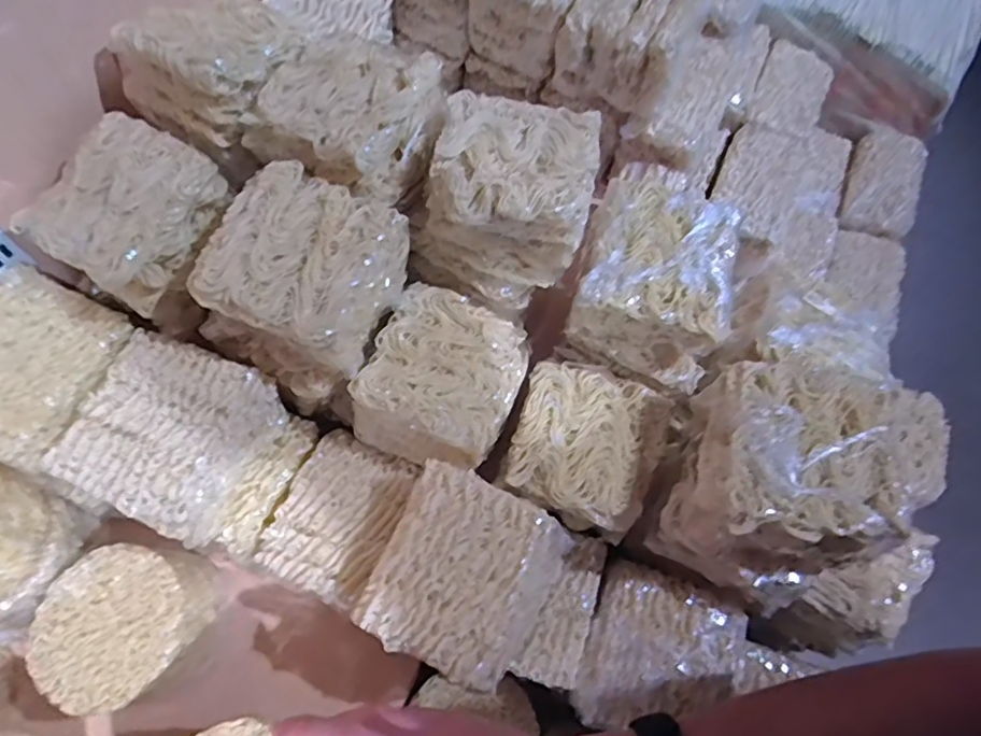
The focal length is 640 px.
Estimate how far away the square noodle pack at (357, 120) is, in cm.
48.1
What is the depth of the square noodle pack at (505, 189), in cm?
49.0
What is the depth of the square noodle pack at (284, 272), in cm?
45.7
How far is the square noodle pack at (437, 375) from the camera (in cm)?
50.8
